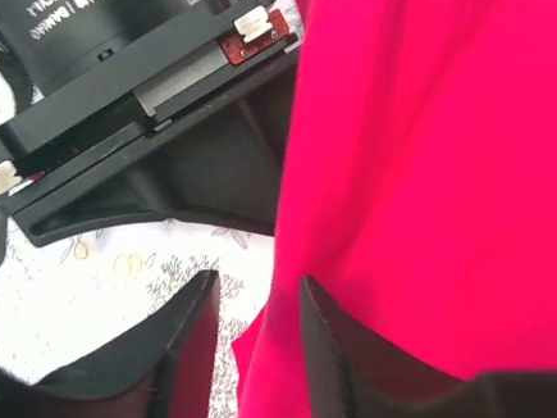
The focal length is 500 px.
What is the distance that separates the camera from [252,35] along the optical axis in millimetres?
136

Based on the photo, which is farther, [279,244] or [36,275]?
[36,275]

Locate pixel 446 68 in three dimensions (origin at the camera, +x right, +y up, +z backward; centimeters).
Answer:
(5.8, 4.8, -17.6)

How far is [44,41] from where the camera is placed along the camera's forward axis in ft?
0.448

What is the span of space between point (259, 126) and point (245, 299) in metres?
0.096

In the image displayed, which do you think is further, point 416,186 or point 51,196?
point 416,186

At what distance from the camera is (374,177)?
17.0cm

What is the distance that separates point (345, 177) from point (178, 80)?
5.9cm

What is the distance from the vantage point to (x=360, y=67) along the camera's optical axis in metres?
0.155

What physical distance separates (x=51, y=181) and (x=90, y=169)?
11mm

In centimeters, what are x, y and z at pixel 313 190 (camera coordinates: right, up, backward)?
(1.1, 0.6, -15.6)

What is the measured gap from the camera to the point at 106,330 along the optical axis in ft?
0.790

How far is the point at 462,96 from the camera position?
0.179 m

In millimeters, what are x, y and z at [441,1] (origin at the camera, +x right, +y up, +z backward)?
(52, 67, -165)

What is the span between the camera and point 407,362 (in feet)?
0.269

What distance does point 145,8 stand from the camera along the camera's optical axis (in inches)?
5.54

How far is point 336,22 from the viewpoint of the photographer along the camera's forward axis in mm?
150

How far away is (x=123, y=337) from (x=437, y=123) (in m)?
0.133

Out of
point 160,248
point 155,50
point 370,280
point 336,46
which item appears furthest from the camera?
point 160,248

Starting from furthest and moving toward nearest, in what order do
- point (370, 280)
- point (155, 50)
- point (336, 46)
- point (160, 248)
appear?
point (160, 248), point (370, 280), point (336, 46), point (155, 50)

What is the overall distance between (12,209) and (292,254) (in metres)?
0.082

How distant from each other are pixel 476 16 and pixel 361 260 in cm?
9.1
